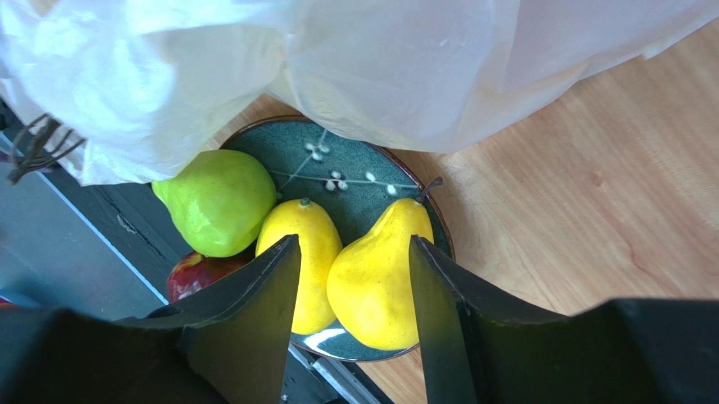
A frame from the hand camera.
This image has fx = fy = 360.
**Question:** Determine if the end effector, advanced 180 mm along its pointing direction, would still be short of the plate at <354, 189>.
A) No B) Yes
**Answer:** A) No

